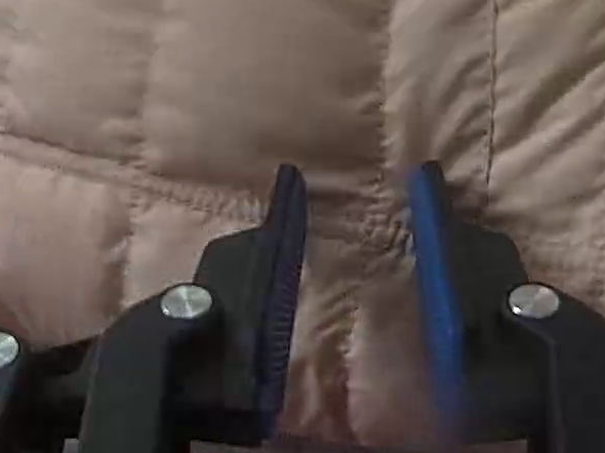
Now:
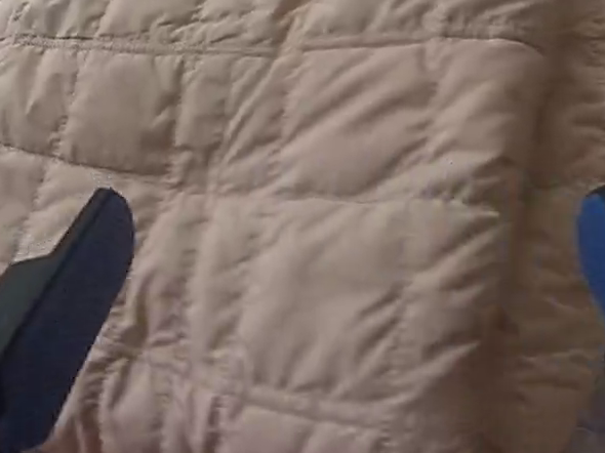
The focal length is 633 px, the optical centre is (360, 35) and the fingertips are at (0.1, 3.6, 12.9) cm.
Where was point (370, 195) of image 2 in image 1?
out of view
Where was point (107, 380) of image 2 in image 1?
[366, 289]
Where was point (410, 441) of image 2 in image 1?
out of view
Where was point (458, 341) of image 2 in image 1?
out of view
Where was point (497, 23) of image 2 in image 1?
out of view
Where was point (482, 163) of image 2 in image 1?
out of view
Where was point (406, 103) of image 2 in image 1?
out of view
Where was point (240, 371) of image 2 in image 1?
out of view
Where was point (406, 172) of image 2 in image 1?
out of view
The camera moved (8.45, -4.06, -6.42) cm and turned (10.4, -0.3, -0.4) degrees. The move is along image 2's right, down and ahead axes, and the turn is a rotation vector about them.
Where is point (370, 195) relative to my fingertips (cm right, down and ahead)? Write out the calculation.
Same point in image 1: out of view, so can't triangulate
Estimated depth ≈ 18.0 cm
Right of the camera ≈ 0.3 cm
Down from the camera ≈ 4.7 cm
Offset = (right, down, depth) − fingertips = (0.3, 4.7, 18.0) − (0.1, 3.6, 12.9) = (0.2, 1.1, 5.1) cm
Between the fingers? no
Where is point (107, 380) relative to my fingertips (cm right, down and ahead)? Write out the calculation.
Same point in image 1: (366, 289)
Lens distortion: too large to triangulate
Estimated depth ≈ 17.4 cm
Right of the camera ≈ -8.4 cm
Down from the camera ≈ 11.4 cm
Offset = (right, down, depth) − fingertips = (-8.4, 11.4, 17.4) − (0.1, 3.6, 12.9) = (-8.5, 7.8, 4.5) cm
Between the fingers? no
